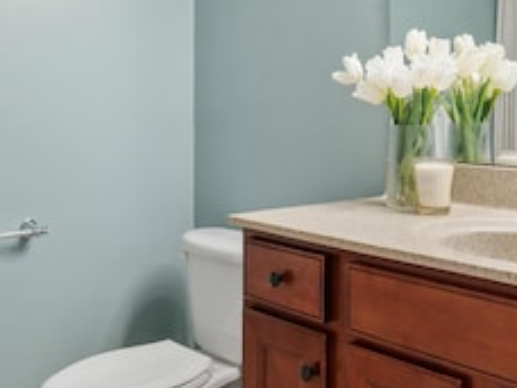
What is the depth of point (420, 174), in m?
1.733
